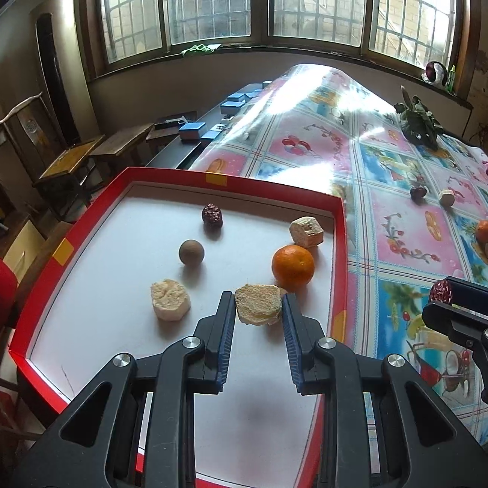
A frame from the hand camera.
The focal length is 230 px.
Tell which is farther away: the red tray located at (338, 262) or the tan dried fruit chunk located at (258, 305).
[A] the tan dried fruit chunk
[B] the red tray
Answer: B
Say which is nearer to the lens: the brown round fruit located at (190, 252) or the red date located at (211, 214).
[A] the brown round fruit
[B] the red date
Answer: A
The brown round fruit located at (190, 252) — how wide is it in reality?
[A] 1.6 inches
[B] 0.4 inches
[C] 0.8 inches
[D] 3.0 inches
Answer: C
